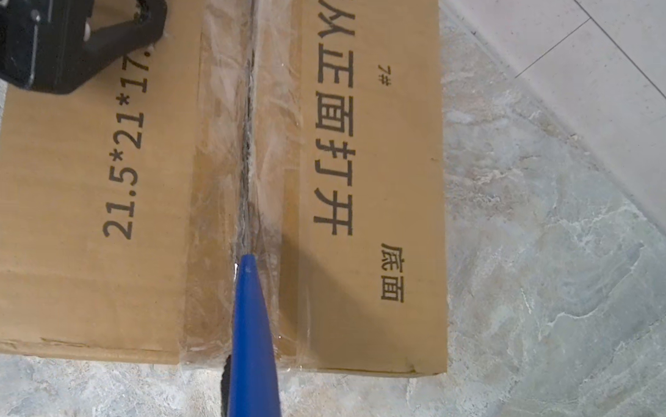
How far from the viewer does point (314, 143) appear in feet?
0.66

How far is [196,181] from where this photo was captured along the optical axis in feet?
0.59

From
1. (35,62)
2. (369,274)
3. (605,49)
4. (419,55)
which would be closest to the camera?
(35,62)

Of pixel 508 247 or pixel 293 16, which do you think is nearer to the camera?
pixel 293 16

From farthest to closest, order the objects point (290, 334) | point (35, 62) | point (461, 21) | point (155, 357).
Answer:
point (461, 21), point (290, 334), point (155, 357), point (35, 62)

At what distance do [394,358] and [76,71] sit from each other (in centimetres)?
16.9

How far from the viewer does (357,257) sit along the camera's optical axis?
0.637 feet

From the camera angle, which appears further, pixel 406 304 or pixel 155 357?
pixel 406 304

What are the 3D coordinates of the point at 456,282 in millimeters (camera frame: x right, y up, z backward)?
(122, -76, -450)

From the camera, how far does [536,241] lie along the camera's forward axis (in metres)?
0.51

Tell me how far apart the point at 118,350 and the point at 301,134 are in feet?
0.40

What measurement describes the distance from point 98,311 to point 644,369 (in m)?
0.59

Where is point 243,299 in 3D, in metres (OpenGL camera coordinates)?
(-0.025, -0.024, -0.109)

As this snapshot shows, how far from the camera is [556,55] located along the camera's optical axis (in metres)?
0.55

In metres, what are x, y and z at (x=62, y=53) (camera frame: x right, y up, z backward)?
(-0.089, 0.048, -0.130)

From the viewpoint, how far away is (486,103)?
1.745 feet

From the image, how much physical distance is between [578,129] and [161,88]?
0.55 meters

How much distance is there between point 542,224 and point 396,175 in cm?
36.1

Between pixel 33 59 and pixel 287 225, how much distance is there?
0.11 m

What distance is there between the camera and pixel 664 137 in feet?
1.80

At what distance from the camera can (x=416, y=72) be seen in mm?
240

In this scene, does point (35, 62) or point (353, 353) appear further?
point (353, 353)

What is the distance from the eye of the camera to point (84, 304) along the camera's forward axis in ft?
0.48
